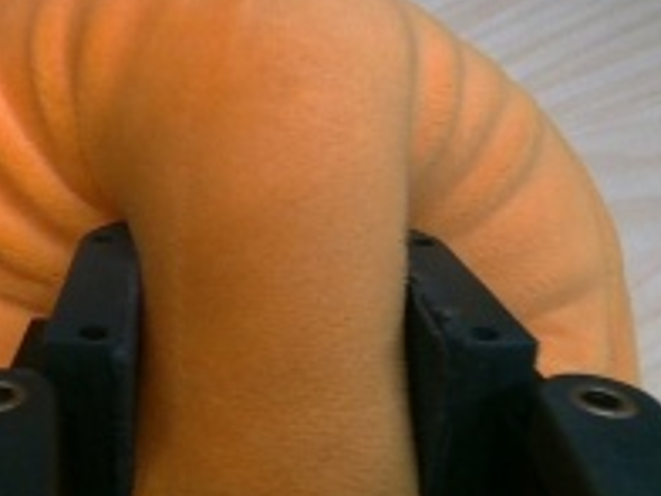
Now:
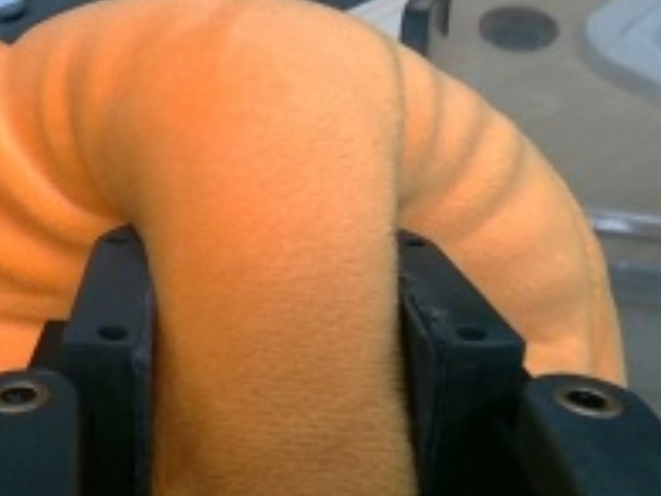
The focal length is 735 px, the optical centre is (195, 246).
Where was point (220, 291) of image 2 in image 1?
moved
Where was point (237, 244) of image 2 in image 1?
moved
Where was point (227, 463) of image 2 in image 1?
moved
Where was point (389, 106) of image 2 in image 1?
moved
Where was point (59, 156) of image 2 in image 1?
moved
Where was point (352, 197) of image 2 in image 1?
moved
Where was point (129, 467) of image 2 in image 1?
on the gripper
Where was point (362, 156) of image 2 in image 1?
moved
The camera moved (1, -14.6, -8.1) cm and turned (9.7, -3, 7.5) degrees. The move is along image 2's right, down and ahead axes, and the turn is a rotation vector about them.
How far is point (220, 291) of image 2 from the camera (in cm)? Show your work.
In image 1: it moved, so can't triangulate
Depth by eye ≈ 8.4 cm
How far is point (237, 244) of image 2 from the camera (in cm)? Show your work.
In image 1: it moved, so can't triangulate
Depth by eye ≈ 8.5 cm
